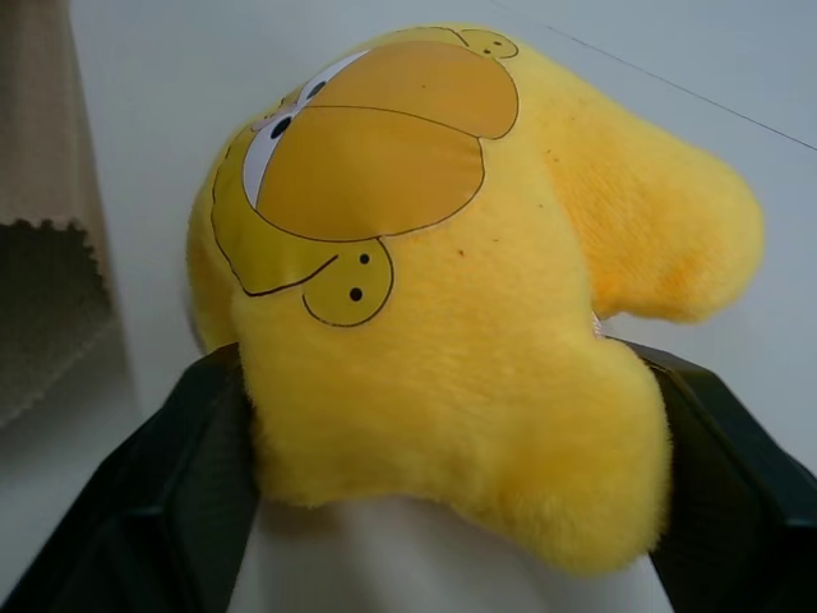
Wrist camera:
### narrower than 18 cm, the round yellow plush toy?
Yes

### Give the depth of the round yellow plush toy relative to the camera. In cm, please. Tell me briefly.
I'd say 7.4 cm.

